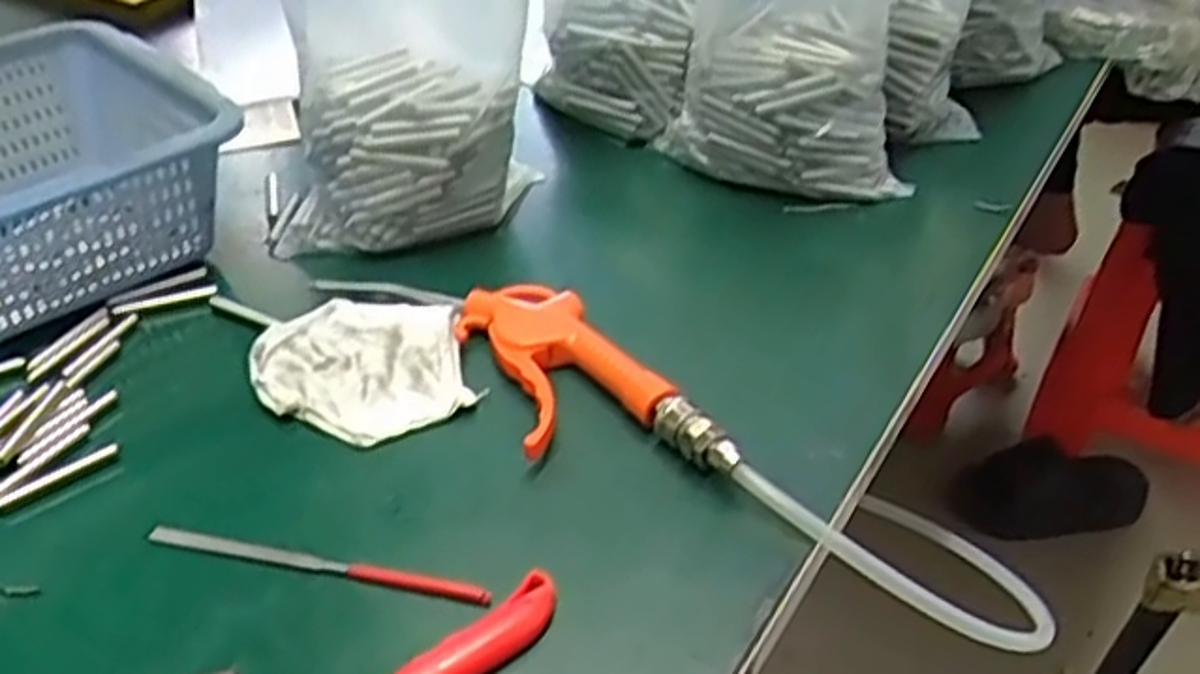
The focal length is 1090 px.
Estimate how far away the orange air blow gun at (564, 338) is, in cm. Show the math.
Opposite edges: (520, 283), (728, 474)
Real size: about 14.0 cm
Size in pixels = sqrt((728 - 520)^2 + (474 - 283)^2) = 282 px
Depth = focal length * real size / size in pixels = 1090 * 14.0 / 282 = 54.1 cm
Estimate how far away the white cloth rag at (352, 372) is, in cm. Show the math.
Opposite edges: (252, 390), (487, 391)
Real size: about 12.3 cm
Size in pixels = sqrt((487 - 252)^2 + (391 - 390)^2) = 235 px
Depth = focal length * real size / size in pixels = 1090 * 12.3 / 235 = 57.1 cm
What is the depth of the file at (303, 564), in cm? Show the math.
Opposite edges: (149, 532), (492, 596)
Real size: about 15.0 cm
Size in pixels = sqrt((492 - 149)^2 + (596 - 532)^2) = 349 px
Depth = focal length * real size / size in pixels = 1090 * 15.0 / 349 = 46.8 cm
